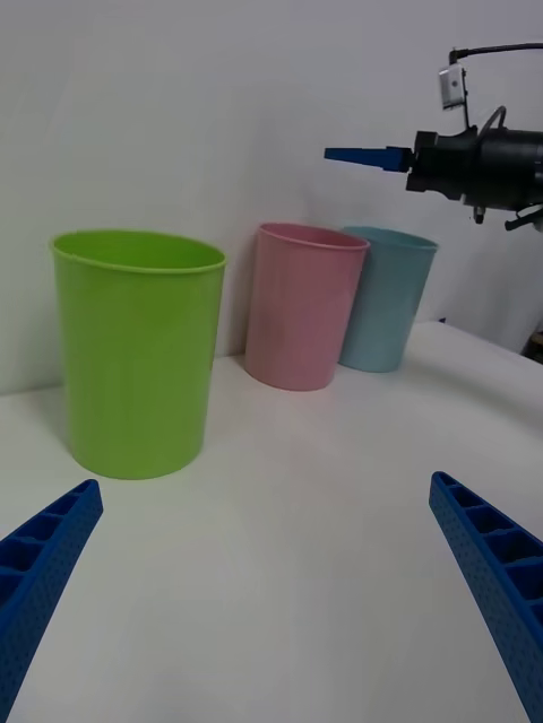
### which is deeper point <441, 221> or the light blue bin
point <441, 221>

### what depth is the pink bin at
approx. 58.4 centimetres

